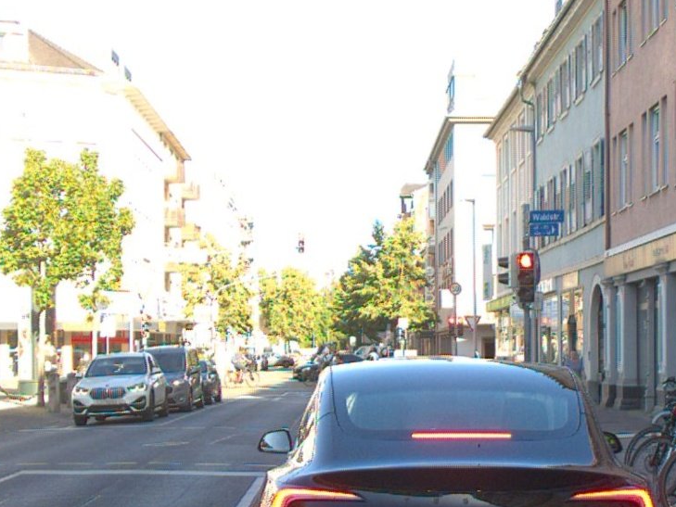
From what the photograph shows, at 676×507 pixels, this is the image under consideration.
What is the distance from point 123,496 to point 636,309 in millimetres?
23476

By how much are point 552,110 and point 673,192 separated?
19.9 m

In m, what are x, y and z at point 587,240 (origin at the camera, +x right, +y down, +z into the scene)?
(7.26, -0.35, 43.27)

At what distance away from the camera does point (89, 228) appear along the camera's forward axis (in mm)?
44898

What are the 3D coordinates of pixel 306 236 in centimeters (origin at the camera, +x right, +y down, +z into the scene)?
(-134, -66, 6482)

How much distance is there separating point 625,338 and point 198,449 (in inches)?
657

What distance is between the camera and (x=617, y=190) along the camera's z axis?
39.0m

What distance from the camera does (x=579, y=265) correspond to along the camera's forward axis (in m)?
44.7

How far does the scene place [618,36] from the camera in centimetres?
3885

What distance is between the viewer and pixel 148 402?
34618 millimetres

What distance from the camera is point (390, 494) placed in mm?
5730

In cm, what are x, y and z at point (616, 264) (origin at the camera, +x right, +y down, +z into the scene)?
(716, 27, 3825)

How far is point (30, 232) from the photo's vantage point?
4461cm

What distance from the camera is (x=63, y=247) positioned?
1768 inches

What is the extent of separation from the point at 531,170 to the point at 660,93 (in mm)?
23568

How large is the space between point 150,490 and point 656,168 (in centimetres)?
2063

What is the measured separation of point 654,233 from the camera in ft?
109

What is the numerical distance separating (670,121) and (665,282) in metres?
3.30
